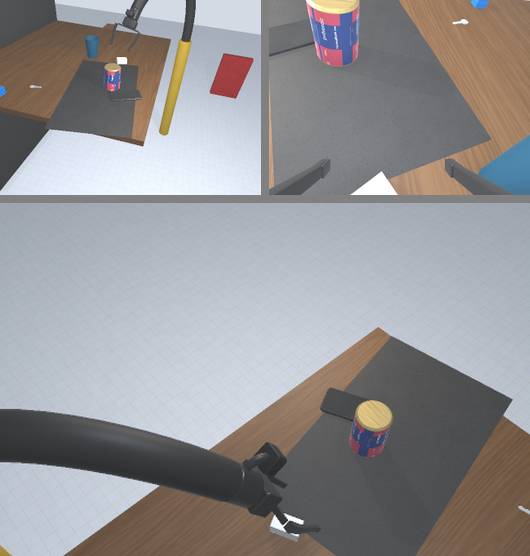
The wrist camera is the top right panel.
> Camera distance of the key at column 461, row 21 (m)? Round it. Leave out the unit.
0.50
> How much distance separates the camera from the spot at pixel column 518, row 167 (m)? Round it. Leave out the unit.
0.19
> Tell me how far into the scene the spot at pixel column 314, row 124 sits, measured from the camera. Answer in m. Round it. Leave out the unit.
0.26
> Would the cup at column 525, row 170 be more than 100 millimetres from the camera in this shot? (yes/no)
yes
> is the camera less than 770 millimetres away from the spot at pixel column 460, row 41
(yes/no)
yes
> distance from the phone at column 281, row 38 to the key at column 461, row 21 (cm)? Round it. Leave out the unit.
43
